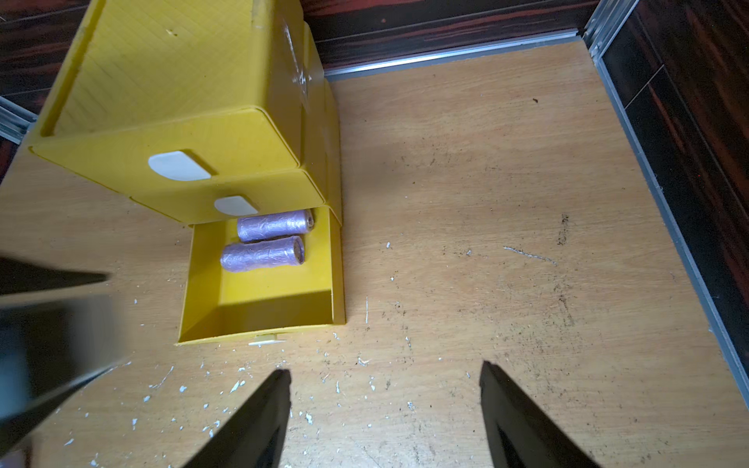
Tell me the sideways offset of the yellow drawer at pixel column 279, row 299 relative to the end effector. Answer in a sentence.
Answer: Laterally, the yellow drawer at pixel column 279, row 299 lies away from the gripper tips by 5.6 in left.
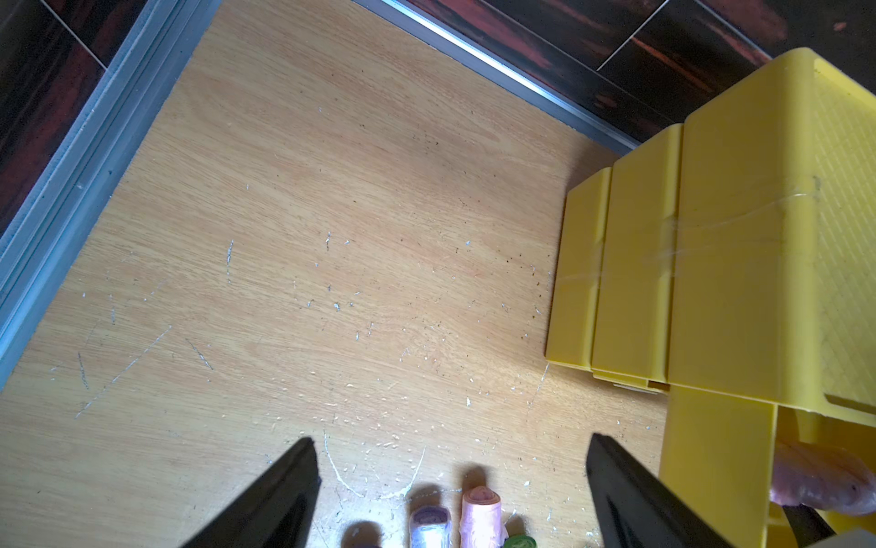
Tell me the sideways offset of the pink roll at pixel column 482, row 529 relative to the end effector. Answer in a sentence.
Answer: Laterally, the pink roll at pixel column 482, row 529 lies away from the gripper tips by 1.2 in right.
